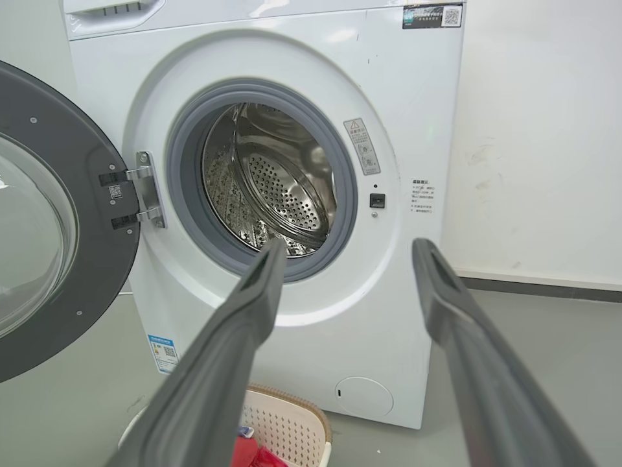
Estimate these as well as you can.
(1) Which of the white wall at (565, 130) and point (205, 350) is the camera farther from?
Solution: The white wall at (565, 130)
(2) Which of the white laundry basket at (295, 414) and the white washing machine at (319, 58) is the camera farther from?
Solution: The white laundry basket
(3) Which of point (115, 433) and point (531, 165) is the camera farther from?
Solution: Point (531, 165)
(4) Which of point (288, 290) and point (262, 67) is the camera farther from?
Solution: Point (288, 290)
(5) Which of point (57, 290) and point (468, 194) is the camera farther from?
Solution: Point (468, 194)
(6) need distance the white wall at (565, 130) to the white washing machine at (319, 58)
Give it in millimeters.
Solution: About 789 millimetres
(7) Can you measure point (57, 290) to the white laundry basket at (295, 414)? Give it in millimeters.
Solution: About 429 millimetres
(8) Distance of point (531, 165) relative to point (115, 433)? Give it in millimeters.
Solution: About 1218 millimetres
